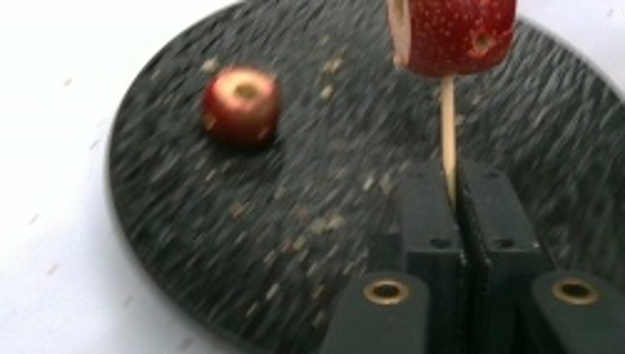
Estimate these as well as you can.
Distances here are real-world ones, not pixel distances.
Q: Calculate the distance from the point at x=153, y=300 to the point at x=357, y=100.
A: 11.4 centimetres
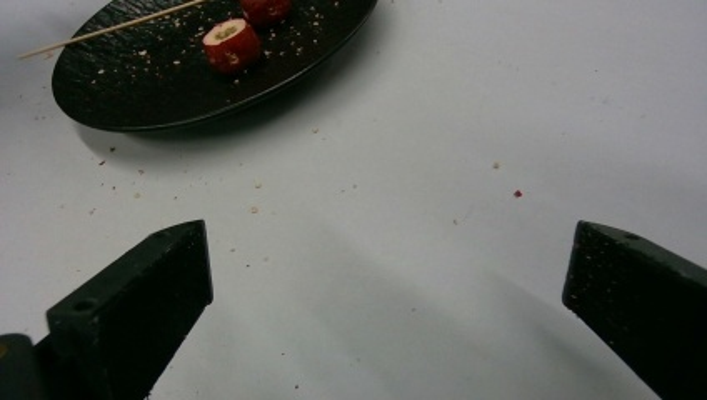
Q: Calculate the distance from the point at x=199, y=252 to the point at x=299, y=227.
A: 6.5 centimetres
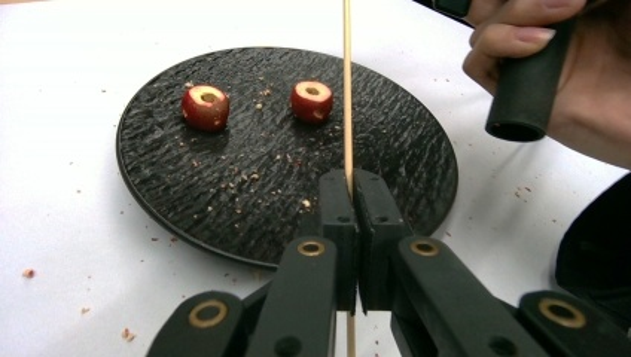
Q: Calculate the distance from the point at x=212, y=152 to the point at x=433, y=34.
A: 36.1 centimetres
